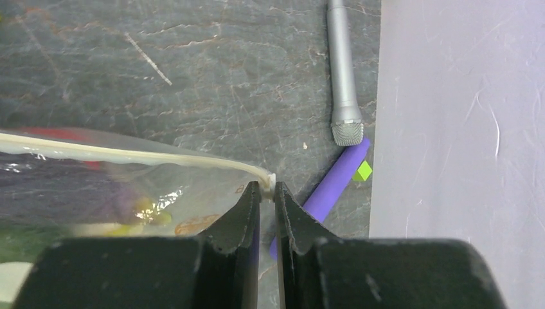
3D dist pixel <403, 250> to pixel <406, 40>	57.0 centimetres
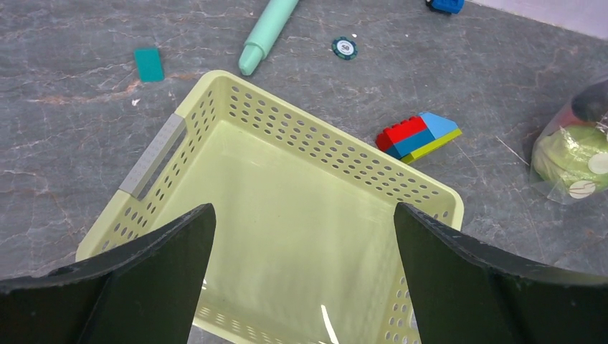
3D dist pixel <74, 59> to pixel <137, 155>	13.8 centimetres
